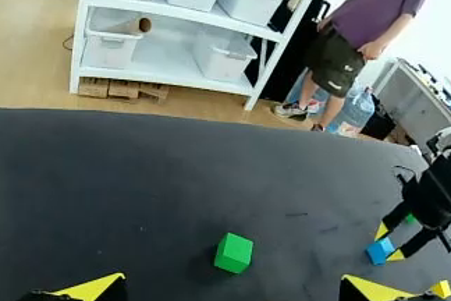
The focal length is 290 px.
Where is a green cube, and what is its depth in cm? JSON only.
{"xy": [235, 250], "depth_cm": 29.7}
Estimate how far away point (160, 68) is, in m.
1.521
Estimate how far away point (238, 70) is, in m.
1.668
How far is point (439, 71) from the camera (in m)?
2.558
